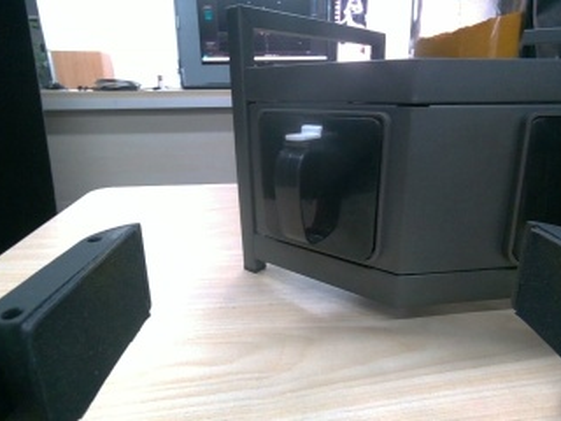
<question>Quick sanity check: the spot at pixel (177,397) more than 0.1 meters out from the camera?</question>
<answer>Yes</answer>
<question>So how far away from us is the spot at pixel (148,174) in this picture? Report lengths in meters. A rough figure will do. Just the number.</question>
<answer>1.59</answer>
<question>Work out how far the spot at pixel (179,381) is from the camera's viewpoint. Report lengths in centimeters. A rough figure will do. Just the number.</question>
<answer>20</answer>
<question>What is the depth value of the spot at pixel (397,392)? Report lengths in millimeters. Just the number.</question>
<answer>186</answer>
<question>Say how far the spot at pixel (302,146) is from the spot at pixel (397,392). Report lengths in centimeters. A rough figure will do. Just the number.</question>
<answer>14</answer>
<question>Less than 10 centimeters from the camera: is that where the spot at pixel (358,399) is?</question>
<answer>No</answer>
